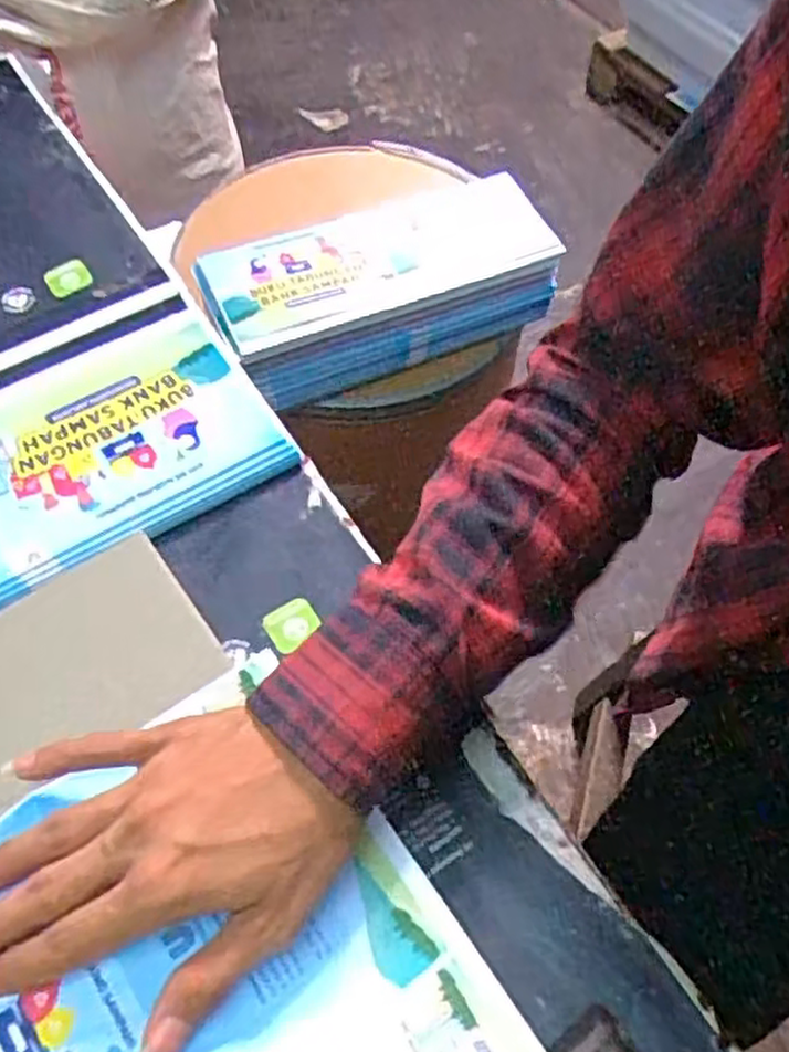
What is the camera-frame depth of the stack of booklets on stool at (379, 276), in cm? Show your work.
Edges: (223, 335), (562, 240)
Actual size across the view ≈ 31.4 cm
Size in pixels = √((562 − 223)² + (335 − 240)²) = 352 px
Focal length ≈ 840 px
Depth = focal length × actual size ÷ size in pixels = 840 × 31.4 ÷ 352 = 74.9 cm
